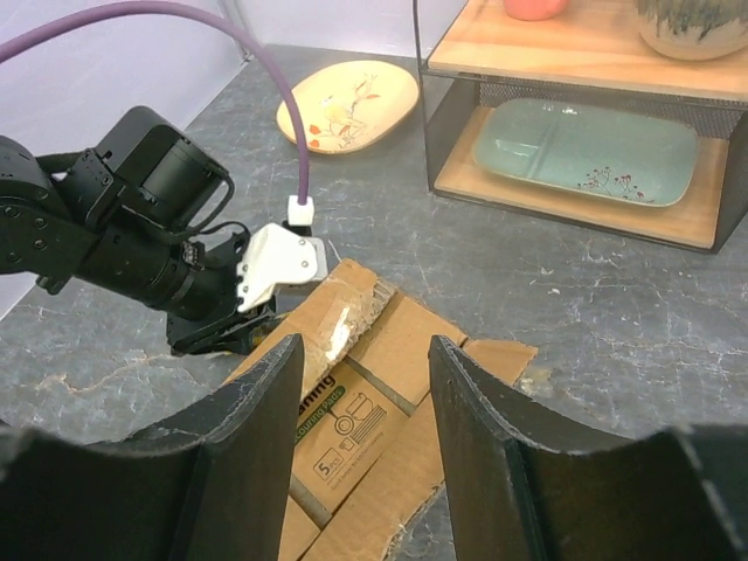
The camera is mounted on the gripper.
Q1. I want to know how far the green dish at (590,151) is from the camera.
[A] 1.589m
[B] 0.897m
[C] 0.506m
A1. [C] 0.506m

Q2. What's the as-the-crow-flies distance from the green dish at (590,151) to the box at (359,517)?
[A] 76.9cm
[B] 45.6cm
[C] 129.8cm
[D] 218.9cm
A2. [B] 45.6cm

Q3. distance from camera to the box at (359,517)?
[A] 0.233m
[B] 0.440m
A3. [A] 0.233m

